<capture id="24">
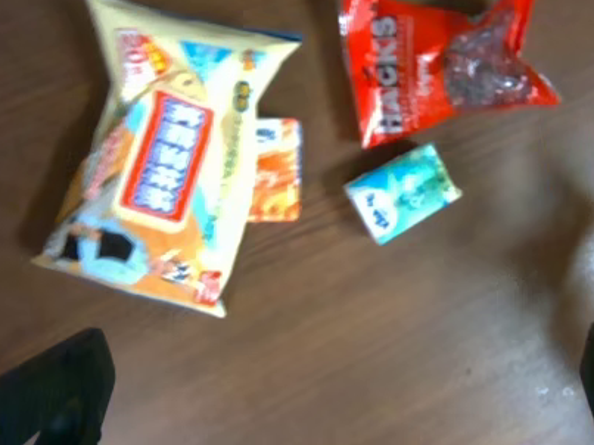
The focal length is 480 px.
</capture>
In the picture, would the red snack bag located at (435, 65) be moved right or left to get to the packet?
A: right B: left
B
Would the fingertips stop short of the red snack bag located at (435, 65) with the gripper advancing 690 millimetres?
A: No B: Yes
A
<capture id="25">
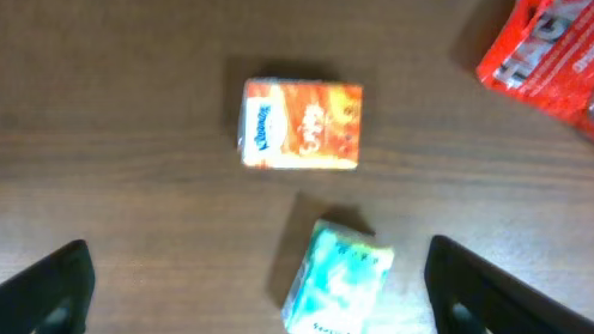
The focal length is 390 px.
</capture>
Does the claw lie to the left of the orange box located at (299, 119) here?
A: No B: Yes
B
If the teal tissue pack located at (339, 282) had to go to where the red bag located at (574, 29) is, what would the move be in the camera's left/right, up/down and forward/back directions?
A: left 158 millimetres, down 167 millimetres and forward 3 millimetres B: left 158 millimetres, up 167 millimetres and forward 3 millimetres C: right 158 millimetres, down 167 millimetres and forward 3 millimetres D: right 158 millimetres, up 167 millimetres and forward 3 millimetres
D
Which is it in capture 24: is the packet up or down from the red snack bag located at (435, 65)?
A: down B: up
A
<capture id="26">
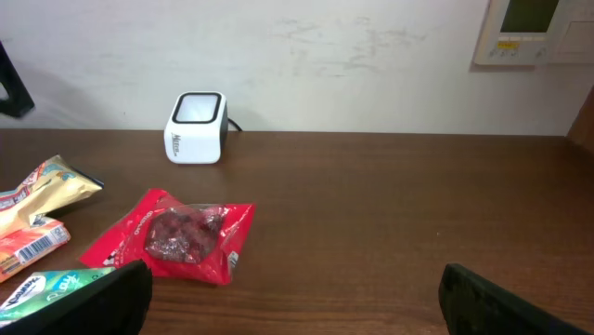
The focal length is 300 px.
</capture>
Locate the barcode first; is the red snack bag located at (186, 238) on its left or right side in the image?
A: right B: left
A
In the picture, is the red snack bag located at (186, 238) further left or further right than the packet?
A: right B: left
A
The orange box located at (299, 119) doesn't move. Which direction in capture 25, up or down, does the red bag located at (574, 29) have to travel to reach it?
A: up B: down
B
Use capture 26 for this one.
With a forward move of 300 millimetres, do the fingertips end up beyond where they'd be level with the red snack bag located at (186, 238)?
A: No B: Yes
B
